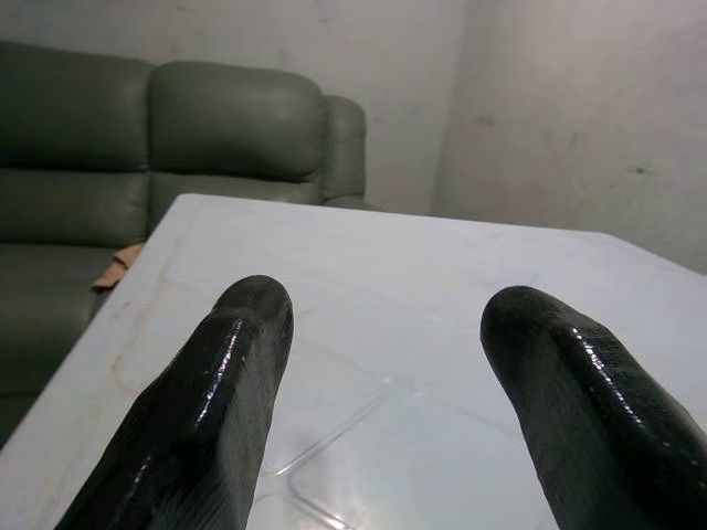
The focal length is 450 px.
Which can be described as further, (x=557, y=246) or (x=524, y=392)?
(x=557, y=246)

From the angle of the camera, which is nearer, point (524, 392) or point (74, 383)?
point (524, 392)

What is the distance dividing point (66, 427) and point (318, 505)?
0.143 m

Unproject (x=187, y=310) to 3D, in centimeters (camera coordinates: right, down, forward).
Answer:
(-14.3, 4.0, 37.8)

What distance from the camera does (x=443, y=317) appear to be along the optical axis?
431 millimetres

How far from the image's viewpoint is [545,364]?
7.7 cm

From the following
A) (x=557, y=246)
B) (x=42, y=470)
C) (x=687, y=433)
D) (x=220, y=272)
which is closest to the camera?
(x=687, y=433)

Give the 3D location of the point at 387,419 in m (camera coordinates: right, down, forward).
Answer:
(0.019, 0.099, 0.287)

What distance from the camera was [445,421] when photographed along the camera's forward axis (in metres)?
0.292

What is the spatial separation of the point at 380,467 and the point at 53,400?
0.192 metres

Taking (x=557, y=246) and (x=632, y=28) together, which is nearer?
(x=557, y=246)

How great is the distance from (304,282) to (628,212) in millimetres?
790

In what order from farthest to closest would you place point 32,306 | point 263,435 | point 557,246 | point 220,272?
1. point 32,306
2. point 557,246
3. point 220,272
4. point 263,435

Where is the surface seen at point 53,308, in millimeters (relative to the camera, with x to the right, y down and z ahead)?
(-606, 91, 895)

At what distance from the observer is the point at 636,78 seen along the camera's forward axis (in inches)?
36.57

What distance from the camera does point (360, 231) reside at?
803 mm

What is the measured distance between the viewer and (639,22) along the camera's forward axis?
92.9 cm

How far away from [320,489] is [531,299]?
18.5 centimetres

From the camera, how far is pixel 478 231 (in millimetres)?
849

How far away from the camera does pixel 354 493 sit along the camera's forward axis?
0.757 feet

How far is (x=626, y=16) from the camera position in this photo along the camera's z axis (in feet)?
3.132

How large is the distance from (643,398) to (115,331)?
352 mm

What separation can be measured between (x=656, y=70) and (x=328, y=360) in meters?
0.944
